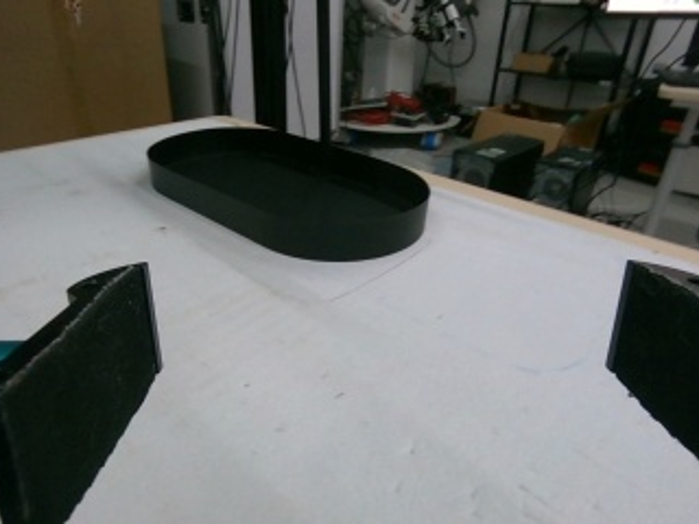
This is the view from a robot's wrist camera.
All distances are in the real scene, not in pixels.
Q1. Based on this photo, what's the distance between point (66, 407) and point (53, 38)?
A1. 5.9 ft

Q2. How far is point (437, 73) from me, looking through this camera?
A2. 10.8 ft

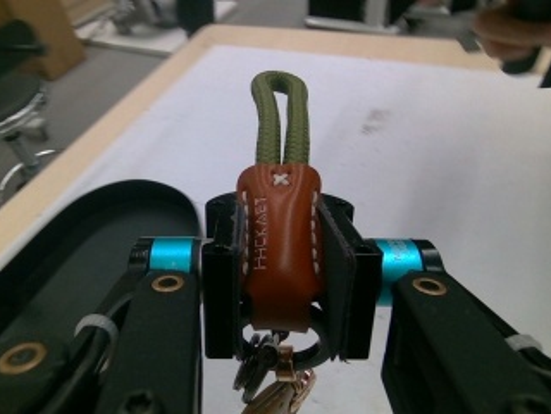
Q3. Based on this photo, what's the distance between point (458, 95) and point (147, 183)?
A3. 1.2 ft

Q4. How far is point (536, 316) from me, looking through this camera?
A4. 0.9 ft

